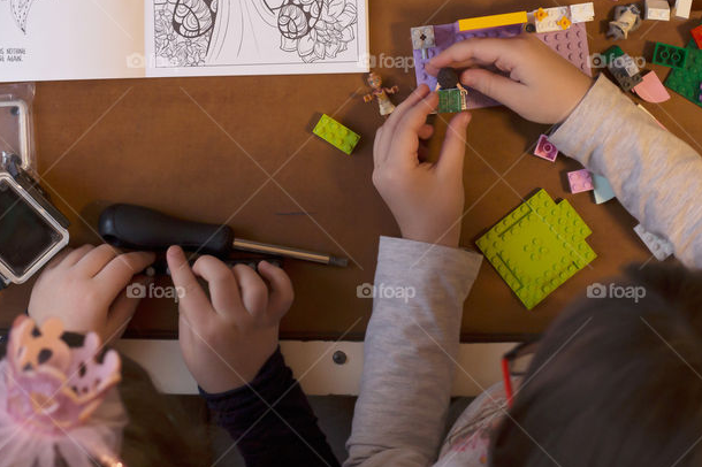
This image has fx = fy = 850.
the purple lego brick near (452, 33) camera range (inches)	23
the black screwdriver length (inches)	7
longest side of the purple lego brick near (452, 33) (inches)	5
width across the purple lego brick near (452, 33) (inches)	2
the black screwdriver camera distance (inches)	23
